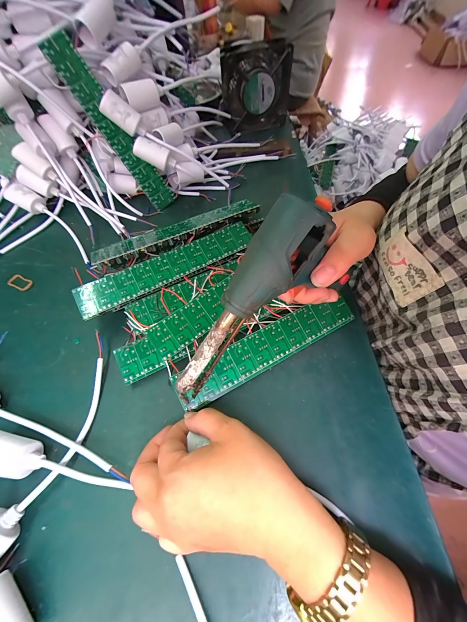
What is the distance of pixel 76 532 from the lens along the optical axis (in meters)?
0.194

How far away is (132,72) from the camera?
310 millimetres

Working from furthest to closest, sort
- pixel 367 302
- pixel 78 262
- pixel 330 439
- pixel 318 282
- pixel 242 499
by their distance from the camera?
pixel 78 262, pixel 367 302, pixel 330 439, pixel 318 282, pixel 242 499

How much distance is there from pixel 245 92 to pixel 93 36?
0.262m

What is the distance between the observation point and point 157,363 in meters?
0.250

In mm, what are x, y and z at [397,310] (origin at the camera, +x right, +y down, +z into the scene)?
(146, -1, 220)

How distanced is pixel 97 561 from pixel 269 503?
0.490 feet

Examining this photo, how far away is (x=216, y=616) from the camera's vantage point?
168 millimetres

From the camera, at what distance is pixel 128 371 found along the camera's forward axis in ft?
0.800

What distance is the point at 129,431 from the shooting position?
22.8 centimetres

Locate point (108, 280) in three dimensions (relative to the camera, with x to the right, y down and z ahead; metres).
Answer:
(-0.133, -0.032, 0.263)

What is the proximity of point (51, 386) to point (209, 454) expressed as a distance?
0.633 ft

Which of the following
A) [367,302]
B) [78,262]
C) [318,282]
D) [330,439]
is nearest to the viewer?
[318,282]

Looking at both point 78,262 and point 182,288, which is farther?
point 78,262

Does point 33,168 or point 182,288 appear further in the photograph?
point 33,168

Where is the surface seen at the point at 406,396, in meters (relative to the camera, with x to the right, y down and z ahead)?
(0.149, 0.074, 0.214)

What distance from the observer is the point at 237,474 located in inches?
5.87

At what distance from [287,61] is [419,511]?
0.641 meters

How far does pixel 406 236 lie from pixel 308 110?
1.533 m

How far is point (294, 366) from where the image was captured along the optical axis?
0.255 m

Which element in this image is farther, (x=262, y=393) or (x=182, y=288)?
(x=182, y=288)

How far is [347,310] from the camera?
0.896 ft
